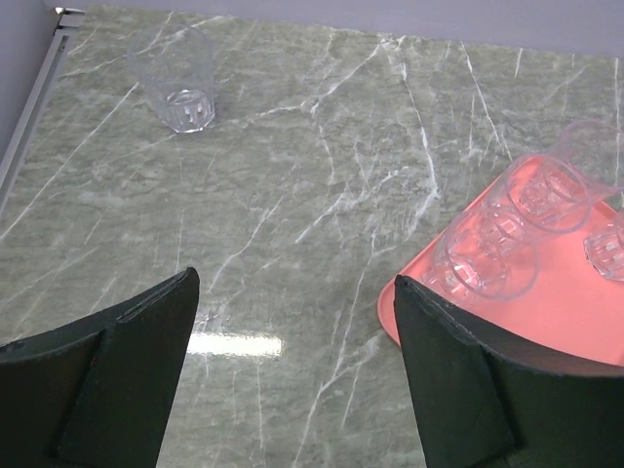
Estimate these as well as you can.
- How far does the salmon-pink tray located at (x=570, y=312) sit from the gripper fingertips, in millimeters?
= 384
